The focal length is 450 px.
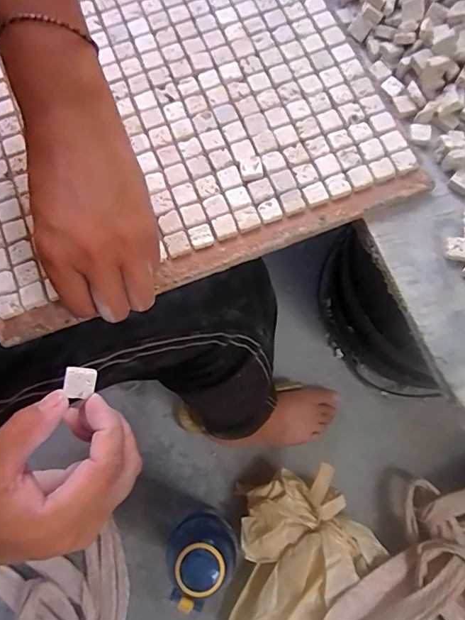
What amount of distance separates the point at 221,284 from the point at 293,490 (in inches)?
17.03

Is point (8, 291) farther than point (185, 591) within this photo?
No

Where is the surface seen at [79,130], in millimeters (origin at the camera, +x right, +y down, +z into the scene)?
(-83, -95, 248)

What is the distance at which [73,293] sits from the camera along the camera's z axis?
26.0 centimetres

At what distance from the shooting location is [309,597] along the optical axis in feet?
1.973

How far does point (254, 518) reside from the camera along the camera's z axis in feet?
2.106

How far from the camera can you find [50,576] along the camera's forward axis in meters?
0.615

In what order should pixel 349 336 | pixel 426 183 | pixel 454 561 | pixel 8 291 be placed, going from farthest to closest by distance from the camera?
pixel 349 336
pixel 454 561
pixel 426 183
pixel 8 291

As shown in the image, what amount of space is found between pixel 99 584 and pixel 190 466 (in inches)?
8.27

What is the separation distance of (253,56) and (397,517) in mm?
679

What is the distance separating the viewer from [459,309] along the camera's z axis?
31.2cm

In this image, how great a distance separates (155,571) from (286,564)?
0.200 m

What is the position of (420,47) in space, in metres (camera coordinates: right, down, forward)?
(0.145, -0.200, 0.361)

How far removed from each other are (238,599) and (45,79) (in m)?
0.679

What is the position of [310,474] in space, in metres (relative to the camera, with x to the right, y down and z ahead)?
(0.127, 0.269, 0.710)

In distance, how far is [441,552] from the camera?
638 millimetres

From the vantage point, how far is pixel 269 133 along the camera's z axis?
34.8 centimetres

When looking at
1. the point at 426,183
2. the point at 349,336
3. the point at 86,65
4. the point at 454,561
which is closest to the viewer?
the point at 86,65

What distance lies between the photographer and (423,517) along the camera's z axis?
2.224 ft

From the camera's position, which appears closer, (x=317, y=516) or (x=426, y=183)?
(x=426, y=183)

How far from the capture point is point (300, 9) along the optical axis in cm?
38.3

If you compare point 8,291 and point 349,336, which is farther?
point 349,336

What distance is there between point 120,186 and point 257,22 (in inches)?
8.65
